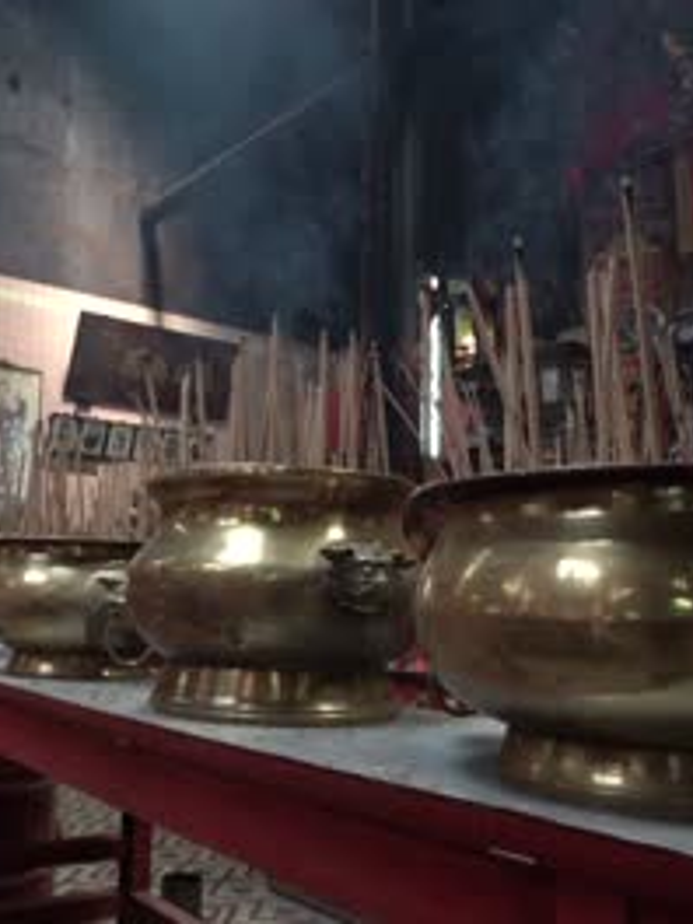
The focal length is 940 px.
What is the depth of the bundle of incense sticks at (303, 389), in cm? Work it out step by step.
Edges: (219, 442), (388, 441)
Actual size: about 25.3 cm
Size in the image = sqrt((388 - 219)^2 + (442 - 441)^2) = 169 px
Distance = focal length * actual size / size in the image = 940 * 25.3 / 169 = 140.7 cm
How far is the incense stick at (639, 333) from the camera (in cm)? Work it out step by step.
Edges: (628, 178), (652, 461)
Actual size: about 24.9 cm
Size in the image = sqrt((652 - 628)^2 + (461 - 178)^2) = 284 px
Distance = focal length * actual size / size in the image = 940 * 24.9 / 284 = 82.4 cm
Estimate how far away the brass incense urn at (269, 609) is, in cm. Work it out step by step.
Edges: (125, 593), (412, 593)
Actual size: about 33.0 cm
Size in the image = 412 - 125 = 287 px
Distance = focal length * actual size / size in the image = 940 * 33.0 / 287 = 108.1 cm
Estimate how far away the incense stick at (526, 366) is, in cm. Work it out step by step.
Edges: (515, 239), (534, 466)
Actual size: about 22.4 cm
Size in the image = sqrt((534 - 515)^2 + (466 - 239)^2) = 228 px
Distance = focal length * actual size / size in the image = 940 * 22.4 / 228 = 92.4 cm
